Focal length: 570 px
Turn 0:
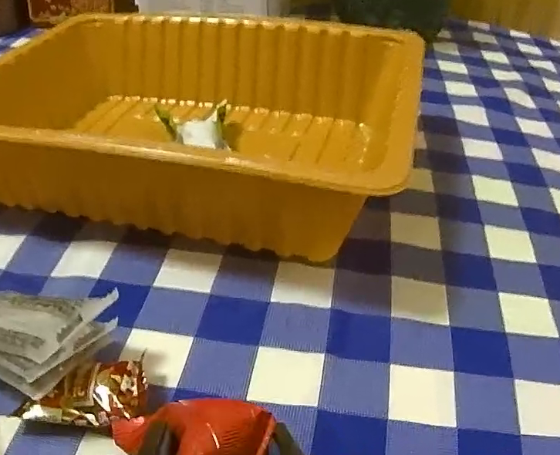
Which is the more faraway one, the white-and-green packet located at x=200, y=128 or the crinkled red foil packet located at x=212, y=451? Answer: The white-and-green packet.
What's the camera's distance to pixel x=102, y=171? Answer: Close to 265 mm.
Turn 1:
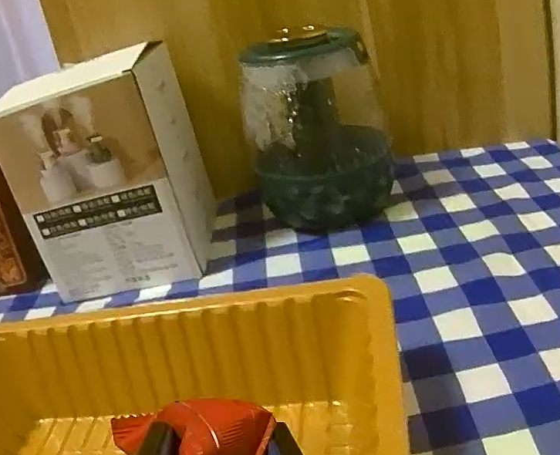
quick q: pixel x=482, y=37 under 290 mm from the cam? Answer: No
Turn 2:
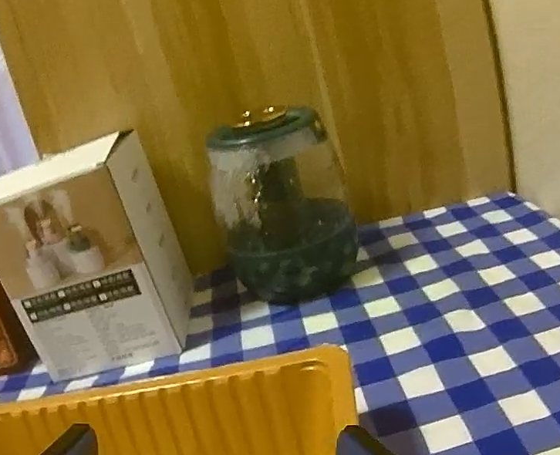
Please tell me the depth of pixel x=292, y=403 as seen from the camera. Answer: Close to 331 mm.
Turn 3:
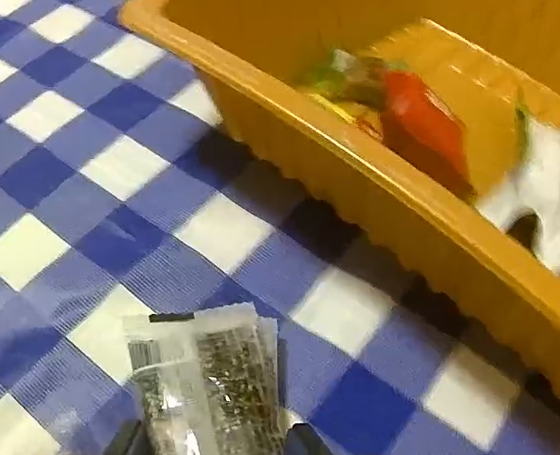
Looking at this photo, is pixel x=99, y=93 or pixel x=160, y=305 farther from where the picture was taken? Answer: Pixel x=99, y=93.
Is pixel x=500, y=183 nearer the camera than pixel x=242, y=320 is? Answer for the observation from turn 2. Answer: No
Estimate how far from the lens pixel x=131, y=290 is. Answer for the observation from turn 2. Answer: 469 mm, roughly.
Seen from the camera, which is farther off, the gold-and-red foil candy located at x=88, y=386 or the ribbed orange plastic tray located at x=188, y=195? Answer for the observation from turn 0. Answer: The ribbed orange plastic tray is farther.
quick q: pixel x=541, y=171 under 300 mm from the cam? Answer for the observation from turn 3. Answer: Yes
